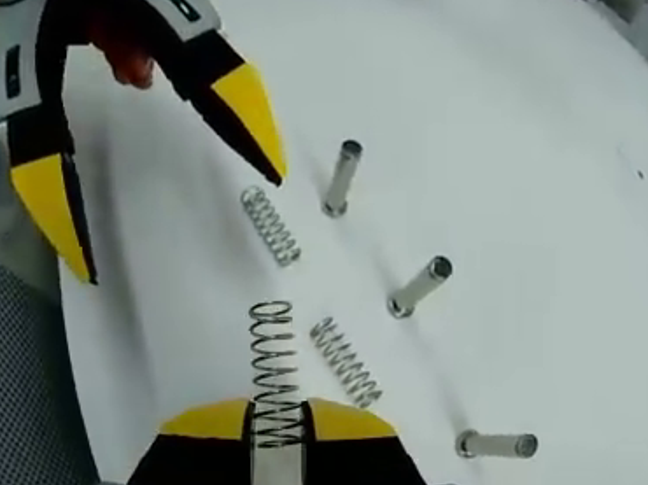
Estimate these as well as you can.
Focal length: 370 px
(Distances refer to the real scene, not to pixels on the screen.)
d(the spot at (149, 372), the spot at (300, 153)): 18 centimeters
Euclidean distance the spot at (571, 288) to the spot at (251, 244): 24 centimeters
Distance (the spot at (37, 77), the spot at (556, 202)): 36 centimeters
